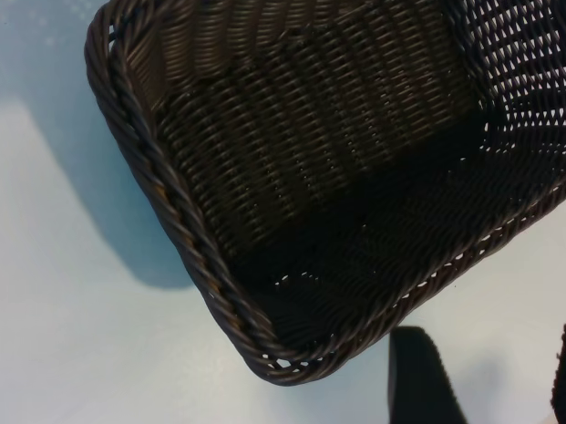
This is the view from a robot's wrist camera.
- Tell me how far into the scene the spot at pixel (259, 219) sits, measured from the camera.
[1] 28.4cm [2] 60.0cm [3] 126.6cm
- 1
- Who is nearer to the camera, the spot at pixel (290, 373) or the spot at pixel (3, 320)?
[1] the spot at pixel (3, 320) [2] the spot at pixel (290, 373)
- 2
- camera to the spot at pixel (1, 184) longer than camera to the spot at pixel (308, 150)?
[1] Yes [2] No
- 2
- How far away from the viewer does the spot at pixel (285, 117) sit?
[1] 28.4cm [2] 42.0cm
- 1
